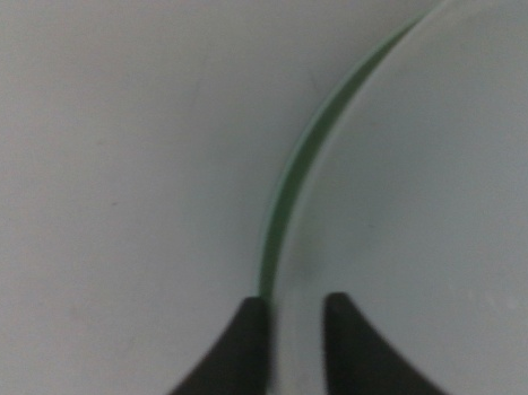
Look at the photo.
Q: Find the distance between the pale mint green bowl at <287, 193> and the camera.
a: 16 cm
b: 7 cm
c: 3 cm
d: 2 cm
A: a
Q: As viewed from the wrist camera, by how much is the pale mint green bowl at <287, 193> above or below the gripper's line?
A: up: 2 cm
